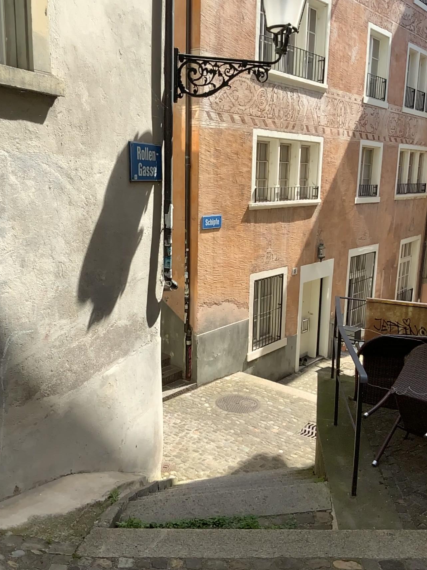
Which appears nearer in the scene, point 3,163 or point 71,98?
point 3,163

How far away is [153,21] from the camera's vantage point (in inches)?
172

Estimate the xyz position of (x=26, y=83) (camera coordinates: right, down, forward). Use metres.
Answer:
(-1.02, -1.09, 2.88)

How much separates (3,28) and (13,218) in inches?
42.3

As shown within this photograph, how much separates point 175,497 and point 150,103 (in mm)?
3055

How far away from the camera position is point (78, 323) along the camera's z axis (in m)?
3.78

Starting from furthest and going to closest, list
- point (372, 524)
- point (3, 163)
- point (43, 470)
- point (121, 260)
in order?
point (121, 260), point (43, 470), point (372, 524), point (3, 163)

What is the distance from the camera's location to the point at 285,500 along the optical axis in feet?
11.7

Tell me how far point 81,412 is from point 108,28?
108 inches

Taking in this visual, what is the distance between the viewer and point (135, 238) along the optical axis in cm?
433

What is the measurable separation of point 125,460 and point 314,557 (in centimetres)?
209

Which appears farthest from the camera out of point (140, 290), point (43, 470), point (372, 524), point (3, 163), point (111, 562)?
point (140, 290)

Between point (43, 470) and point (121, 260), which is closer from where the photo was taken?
point (43, 470)

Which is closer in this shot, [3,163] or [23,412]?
[3,163]

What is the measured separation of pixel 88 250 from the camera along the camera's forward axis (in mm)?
3793

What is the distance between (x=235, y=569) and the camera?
106 inches

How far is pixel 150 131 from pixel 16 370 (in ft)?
7.28

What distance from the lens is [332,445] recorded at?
4374 millimetres

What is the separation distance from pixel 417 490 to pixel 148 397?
235cm

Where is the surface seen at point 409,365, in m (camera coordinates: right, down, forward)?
(1.51, 0.62, 4.09)

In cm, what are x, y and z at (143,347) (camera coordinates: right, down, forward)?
(-62, 56, 470)

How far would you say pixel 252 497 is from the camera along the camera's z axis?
143 inches

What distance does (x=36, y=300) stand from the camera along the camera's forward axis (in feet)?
10.9
